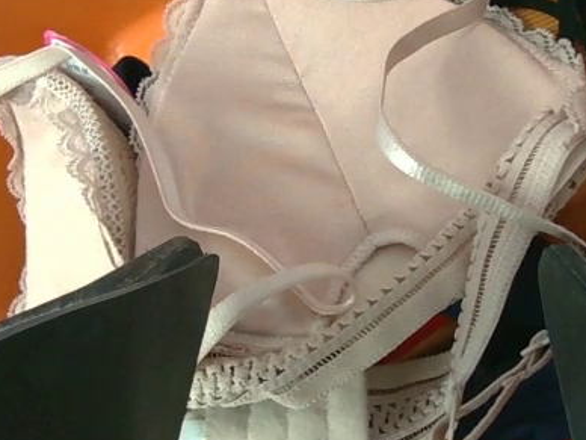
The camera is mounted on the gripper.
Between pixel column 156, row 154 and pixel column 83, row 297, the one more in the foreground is pixel column 83, row 297.
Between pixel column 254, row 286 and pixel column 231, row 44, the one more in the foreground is pixel column 254, row 286.
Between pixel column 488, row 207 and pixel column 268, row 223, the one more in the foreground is pixel column 488, row 207.
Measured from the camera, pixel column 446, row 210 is 18 centimetres away.
